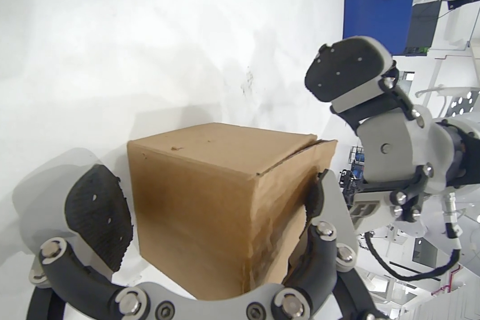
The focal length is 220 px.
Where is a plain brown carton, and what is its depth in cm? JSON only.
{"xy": [220, 194], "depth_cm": 8.7}
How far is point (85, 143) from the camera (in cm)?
10.1
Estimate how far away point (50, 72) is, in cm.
8.3
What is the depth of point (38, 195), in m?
0.09
